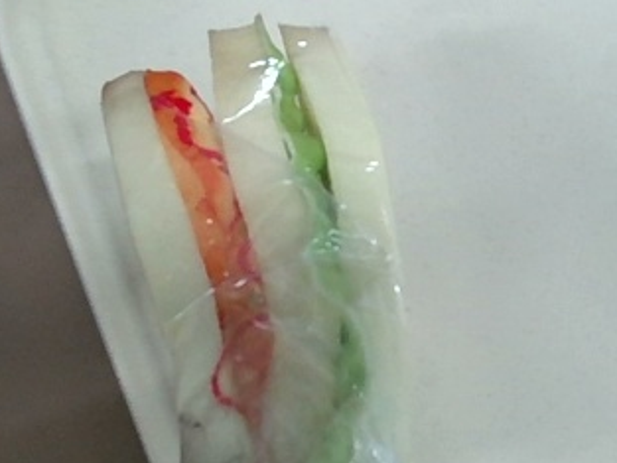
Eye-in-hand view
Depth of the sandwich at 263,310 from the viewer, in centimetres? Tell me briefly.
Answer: About 13.3 centimetres.
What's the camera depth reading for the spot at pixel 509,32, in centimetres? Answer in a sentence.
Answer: The spot at pixel 509,32 sits about 24.1 centimetres away.
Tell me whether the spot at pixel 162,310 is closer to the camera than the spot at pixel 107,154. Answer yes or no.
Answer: Yes.
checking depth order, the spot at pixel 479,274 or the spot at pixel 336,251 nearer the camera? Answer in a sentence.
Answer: The spot at pixel 336,251 is closest.
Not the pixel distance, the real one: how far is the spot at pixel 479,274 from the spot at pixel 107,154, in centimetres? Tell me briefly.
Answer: Just about 12.9 centimetres.
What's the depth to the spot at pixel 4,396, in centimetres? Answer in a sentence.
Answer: It's 27.4 centimetres away.
